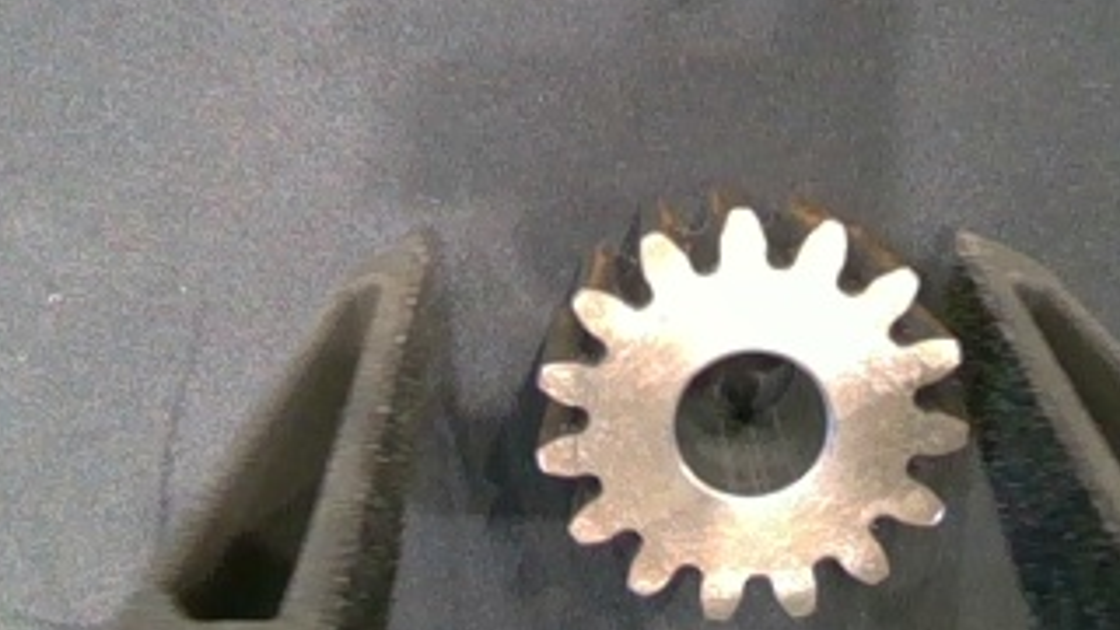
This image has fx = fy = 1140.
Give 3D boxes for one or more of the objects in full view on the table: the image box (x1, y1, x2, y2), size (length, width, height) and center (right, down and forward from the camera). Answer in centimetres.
metal gear: [536, 203, 966, 620], [4.0, 3.9, 2.7], [1.9, 0.7, 12.3] cm

